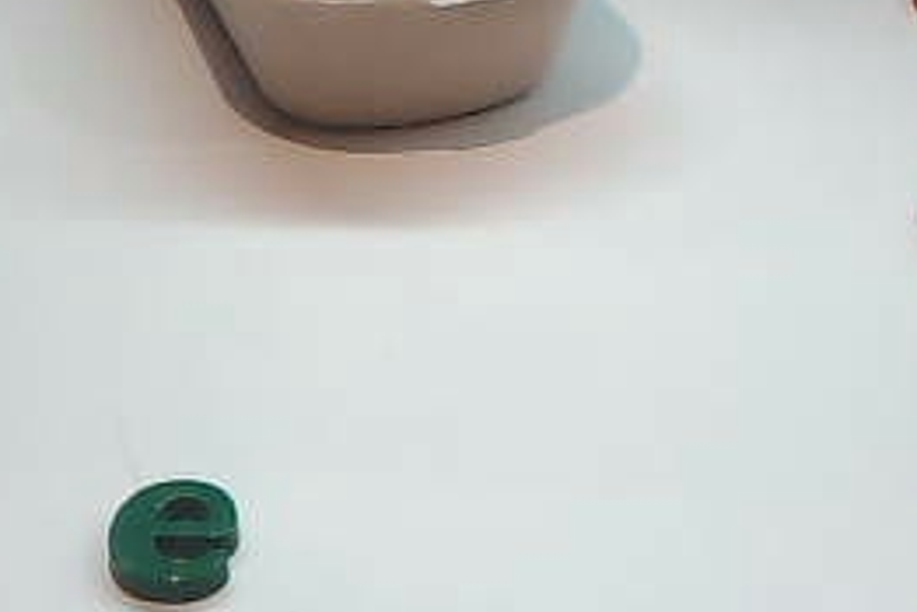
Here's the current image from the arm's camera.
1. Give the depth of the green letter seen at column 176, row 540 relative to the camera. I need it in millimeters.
approximately 279 mm
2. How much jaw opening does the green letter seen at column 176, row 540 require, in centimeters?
approximately 2.3 cm
